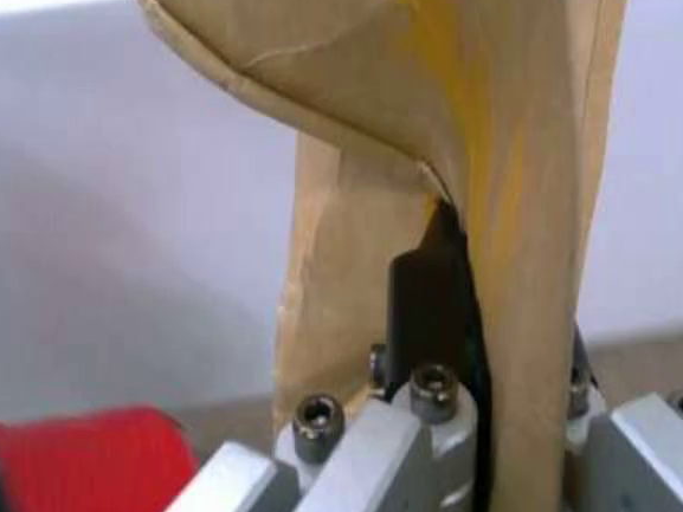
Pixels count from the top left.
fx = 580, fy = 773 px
What's the camera's distance to the paper bag near x=410, y=50?
about 111 millimeters
Give the 3D distance separating point x=347, y=6 and point x=221, y=224.
about 359 millimeters
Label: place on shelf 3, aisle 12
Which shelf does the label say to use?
The label says to use shelf 3.
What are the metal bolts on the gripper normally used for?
Fastening parts together
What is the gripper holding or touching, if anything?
Brown, paper-like material
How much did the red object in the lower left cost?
The photo can't tell
Could you estimate how far point x=221, y=224 is from the camera?
about 459 millimeters
How far is it from the paper bag near x=410, y=50 over to point x=76, y=406?
about 609 millimeters
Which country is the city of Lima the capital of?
Lima is the capital of Peru.
